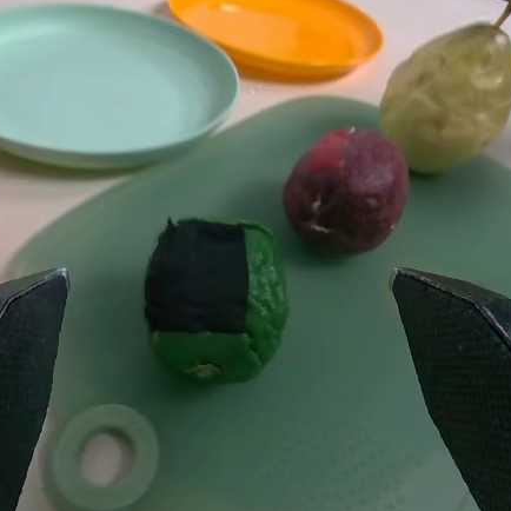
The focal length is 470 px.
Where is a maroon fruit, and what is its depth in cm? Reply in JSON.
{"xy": [346, 188], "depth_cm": 19.4}
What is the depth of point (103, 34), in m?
0.366
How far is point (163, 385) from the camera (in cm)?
16.9
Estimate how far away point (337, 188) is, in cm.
19.5
